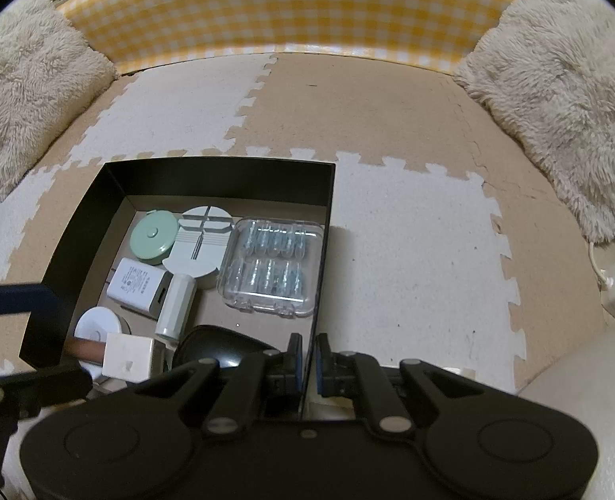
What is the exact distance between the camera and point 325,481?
1.52 inches

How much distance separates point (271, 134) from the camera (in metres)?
0.315

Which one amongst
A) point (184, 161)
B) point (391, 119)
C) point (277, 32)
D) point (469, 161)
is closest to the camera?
point (184, 161)

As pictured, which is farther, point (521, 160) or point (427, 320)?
point (521, 160)

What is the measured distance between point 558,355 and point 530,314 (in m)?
0.050

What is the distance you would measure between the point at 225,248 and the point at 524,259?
27.1cm

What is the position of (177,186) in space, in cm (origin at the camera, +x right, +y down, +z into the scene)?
(-10.8, -5.4, 22.8)

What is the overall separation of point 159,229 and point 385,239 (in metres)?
0.192

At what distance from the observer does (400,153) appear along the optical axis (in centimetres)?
29.6

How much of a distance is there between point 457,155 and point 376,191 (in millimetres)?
125

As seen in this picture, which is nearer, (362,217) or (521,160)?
(362,217)

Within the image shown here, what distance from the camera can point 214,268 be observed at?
0.204 metres

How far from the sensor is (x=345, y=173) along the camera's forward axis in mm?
281

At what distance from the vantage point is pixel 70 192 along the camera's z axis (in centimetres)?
29.1

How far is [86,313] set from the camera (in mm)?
187

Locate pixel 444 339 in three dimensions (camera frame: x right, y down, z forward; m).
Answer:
(0.102, 0.065, 0.196)

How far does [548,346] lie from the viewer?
0.185 m

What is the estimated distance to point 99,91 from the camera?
42.8 cm

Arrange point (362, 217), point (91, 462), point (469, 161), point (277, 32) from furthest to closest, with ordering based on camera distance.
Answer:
1. point (277, 32)
2. point (469, 161)
3. point (362, 217)
4. point (91, 462)

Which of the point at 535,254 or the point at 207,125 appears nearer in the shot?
the point at 535,254

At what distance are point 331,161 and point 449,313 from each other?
182 mm

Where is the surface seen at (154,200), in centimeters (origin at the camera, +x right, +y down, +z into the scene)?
(-14.0, -4.7, 24.4)

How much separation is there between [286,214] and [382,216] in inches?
3.34
